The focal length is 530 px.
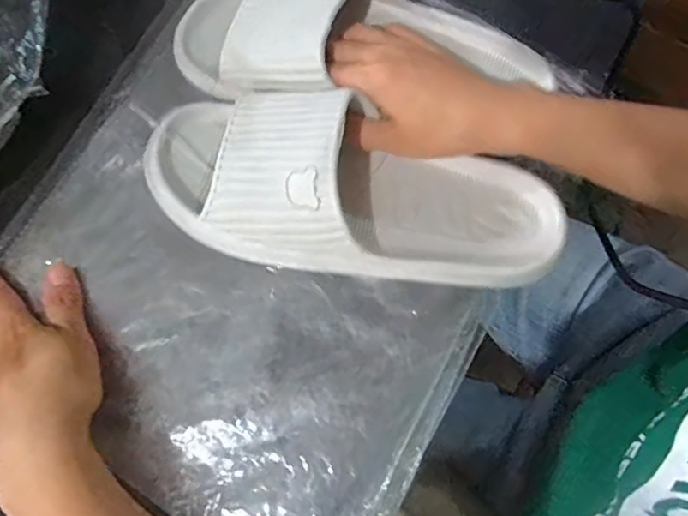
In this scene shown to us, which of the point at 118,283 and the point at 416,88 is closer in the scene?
the point at 416,88

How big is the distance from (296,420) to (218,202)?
140 millimetres

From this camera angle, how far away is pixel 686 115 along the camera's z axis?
0.316 m

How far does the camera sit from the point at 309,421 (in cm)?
33.4

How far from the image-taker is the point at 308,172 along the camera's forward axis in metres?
0.292

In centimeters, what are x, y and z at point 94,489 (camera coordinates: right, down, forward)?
(-12.5, 11.6, 28.5)

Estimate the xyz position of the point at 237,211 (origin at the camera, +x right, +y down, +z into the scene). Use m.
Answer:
(-0.060, -0.027, 0.306)

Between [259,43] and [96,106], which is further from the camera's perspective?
[96,106]

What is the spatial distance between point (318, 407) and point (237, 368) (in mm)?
56

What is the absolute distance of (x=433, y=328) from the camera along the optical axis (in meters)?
0.346

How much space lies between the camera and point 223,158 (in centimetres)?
31.7

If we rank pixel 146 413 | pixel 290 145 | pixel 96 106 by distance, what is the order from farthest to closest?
pixel 96 106 → pixel 146 413 → pixel 290 145

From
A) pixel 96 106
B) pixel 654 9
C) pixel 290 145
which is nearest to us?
pixel 290 145

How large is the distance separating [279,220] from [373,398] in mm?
127

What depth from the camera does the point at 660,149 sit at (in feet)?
1.014

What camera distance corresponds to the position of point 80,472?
0.284 m

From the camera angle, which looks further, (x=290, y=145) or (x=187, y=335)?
(x=187, y=335)

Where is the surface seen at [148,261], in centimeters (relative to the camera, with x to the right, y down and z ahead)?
(-12.9, 0.1, 36.3)

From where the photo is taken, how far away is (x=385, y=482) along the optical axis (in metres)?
0.333

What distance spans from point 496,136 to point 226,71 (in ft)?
0.593

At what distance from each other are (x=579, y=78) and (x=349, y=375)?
0.267 m

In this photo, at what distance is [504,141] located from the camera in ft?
1.009

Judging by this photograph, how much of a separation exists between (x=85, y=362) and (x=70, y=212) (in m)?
0.109
